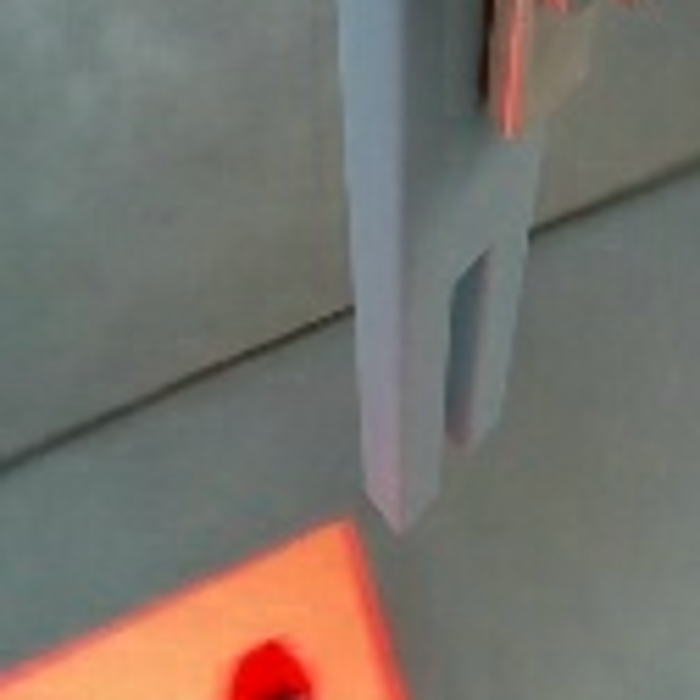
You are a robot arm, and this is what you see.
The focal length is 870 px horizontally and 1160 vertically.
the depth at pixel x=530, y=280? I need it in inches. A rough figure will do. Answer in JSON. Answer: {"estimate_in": 19}
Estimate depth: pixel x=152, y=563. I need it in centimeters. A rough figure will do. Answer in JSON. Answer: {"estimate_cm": 42}
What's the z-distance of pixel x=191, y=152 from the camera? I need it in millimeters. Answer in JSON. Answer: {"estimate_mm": 437}
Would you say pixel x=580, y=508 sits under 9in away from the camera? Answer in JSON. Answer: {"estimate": false}
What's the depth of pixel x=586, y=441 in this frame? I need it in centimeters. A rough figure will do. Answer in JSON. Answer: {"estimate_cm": 43}
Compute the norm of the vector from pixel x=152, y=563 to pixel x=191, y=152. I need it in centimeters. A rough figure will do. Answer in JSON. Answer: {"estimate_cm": 15}
